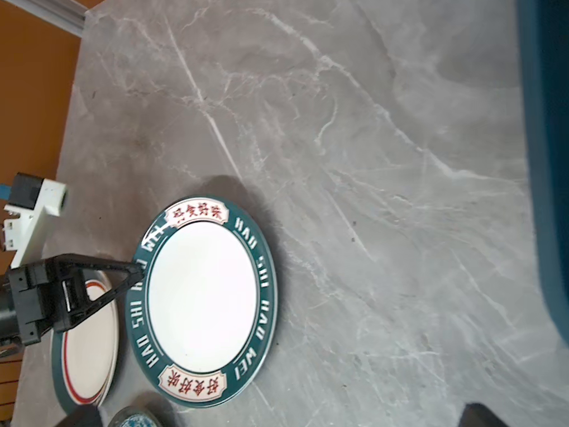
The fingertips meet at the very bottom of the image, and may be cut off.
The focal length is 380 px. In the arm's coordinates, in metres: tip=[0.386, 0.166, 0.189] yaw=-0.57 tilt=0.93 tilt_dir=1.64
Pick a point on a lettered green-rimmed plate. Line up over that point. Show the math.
Lettered green-rimmed plate: at (199, 310)
Going straight down, the gripper lands at: (461, 357)
Offset right in the image ≈ -0.241 m
Offset up in the image ≈ 0.025 m
Image right, in the arm's axes = (cos(yaw), sin(yaw)) = (cos(-0.57), sin(-0.57)) = (0.842, -0.540)
Image up, in the arm's axes = (-sin(yaw), cos(yaw)) = (0.540, 0.842)
Move = offset right × image right + offset up × image up = -0.241 × (0.842, -0.540) + 0.025 × (0.540, 0.842) = (-0.189, 0.151) m
New position = tip + move = (0.386, 0.166) + (-0.189, 0.151) = (0.197, 0.317) m
Length of the move = √((-0.189)² + 0.151²) = 0.242 m
Lined up before the move (within 0.02 m)? 0.242 ≥ 0.02, so no
